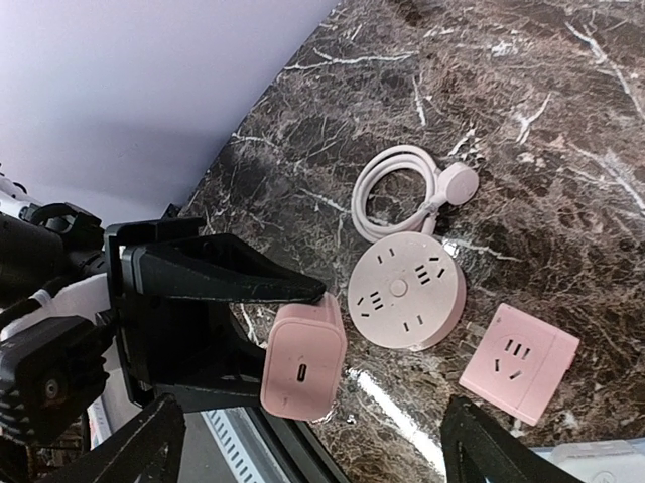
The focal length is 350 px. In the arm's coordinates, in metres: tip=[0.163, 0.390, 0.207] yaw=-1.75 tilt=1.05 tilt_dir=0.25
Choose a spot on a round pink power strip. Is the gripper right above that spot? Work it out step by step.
Round pink power strip: pixel (406, 296)
Going straight down, the gripper lands at: (464, 397)
Offset right in the picture ≈ -0.032 m
Offset up in the picture ≈ 0.086 m
Picture right, in the arm's axes = (cos(yaw), sin(yaw)) = (cos(-1.75), sin(-1.75)) = (-0.178, -0.984)
Picture up, in the arm's axes = (-sin(yaw), cos(yaw)) = (0.984, -0.178)
Move = offset right * picture right + offset up * picture up = -0.032 * (-0.178, -0.984) + 0.086 * (0.984, -0.178) = (0.090, 0.016) m
Target = tip + move = (0.163, 0.390) + (0.090, 0.016) = (0.253, 0.406) m
Distance to move = sqrt(0.090^2 + 0.016^2) = 0.091 m
Lined up (within 0.02 m)? 0.091 >= 0.02, so no
